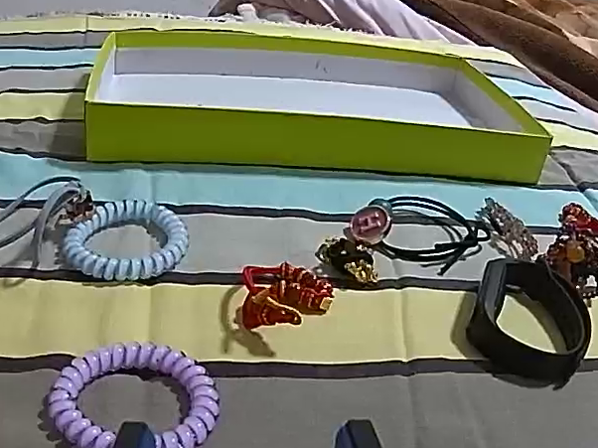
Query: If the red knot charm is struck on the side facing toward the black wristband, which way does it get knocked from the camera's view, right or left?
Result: left
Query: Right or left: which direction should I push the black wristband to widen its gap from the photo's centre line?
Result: right
